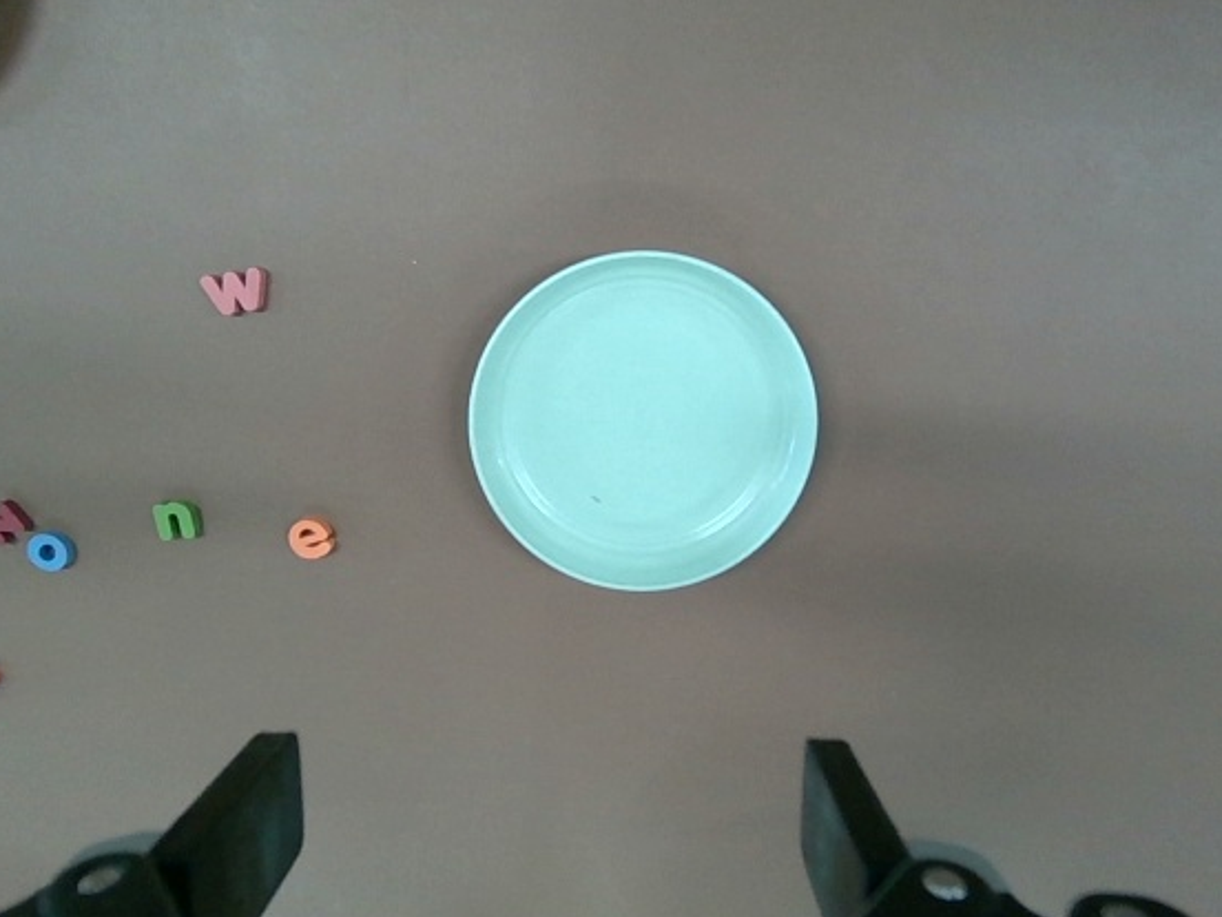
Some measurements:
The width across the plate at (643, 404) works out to 19.7 centimetres.
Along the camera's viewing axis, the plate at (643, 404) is 50.4 centimetres out.
